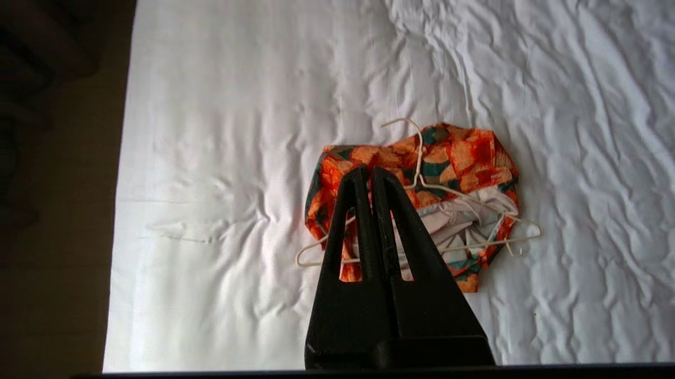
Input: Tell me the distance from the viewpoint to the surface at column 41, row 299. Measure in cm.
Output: Maybe 116 centimetres.
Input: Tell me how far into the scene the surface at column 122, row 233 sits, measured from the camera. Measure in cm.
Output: About 52 centimetres.
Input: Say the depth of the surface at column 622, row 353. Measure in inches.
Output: Depth: 21 inches.
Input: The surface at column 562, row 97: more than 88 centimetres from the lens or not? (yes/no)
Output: no
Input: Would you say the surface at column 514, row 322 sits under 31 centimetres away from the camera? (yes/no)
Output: no
